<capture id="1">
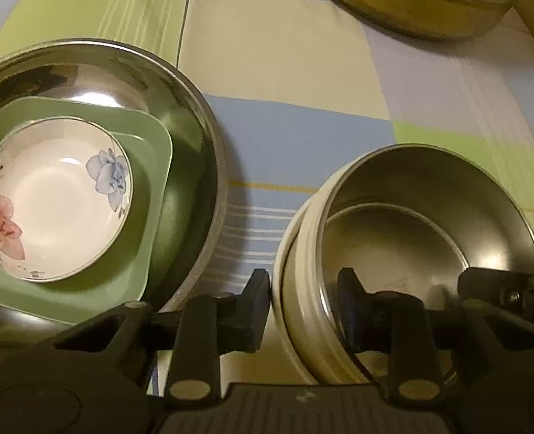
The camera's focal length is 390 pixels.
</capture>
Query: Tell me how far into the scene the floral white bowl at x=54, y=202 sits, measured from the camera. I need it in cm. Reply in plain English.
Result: The floral white bowl at x=54, y=202 appears at a camera distance of 21.0 centimeters.
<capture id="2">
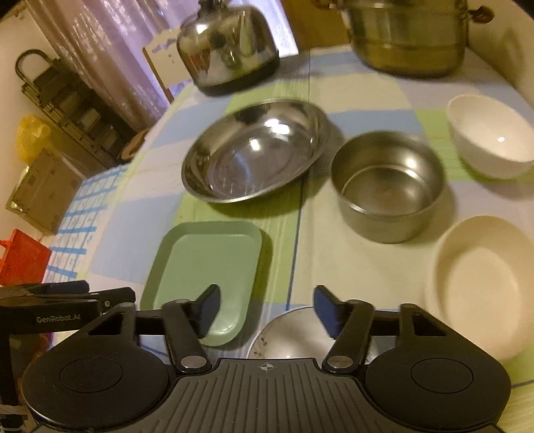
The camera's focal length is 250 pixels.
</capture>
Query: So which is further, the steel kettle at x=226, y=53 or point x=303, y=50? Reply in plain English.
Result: When the steel kettle at x=226, y=53 and point x=303, y=50 are compared by camera distance, the farther is point x=303, y=50.
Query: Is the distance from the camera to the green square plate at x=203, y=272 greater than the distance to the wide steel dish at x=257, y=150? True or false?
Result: False.
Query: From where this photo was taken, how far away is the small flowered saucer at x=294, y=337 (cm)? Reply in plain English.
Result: The distance between the lens and the small flowered saucer at x=294, y=337 is 19.2 centimeters.
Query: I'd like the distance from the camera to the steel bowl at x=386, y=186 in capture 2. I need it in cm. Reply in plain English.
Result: The depth of the steel bowl at x=386, y=186 in capture 2 is 24.3 centimeters.
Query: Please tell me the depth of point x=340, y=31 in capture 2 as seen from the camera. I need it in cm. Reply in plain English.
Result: Point x=340, y=31 in capture 2 sits 46.3 centimeters from the camera.
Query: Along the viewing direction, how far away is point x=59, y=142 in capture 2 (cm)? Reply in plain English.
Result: From the lens, point x=59, y=142 in capture 2 is about 134.3 centimeters away.
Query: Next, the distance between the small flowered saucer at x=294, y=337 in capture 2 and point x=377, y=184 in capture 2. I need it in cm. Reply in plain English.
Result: The estimated distance from point x=377, y=184 in capture 2 to the small flowered saucer at x=294, y=337 in capture 2 is 17.8 centimeters.
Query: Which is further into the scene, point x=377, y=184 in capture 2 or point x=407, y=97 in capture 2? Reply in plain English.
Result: Checking point x=377, y=184 in capture 2 against point x=407, y=97 in capture 2, the farther from the camera turns out to be point x=407, y=97 in capture 2.
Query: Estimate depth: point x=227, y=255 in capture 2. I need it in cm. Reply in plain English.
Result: Point x=227, y=255 in capture 2 has a depth from the camera of 27.2 centimeters.
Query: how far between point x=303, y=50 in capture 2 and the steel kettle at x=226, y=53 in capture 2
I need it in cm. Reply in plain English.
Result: Going straight from point x=303, y=50 in capture 2 to the steel kettle at x=226, y=53 in capture 2 covers 24.6 centimeters.
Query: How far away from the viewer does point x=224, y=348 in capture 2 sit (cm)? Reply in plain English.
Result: The distance between the lens and point x=224, y=348 in capture 2 is 21.7 centimeters.
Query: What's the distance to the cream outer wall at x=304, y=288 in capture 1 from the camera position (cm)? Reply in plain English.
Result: From the lens, the cream outer wall at x=304, y=288 in capture 1 is about 12.3 centimeters away.
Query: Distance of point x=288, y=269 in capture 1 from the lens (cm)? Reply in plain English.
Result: The range from the camera to point x=288, y=269 in capture 1 is 13.2 centimeters.
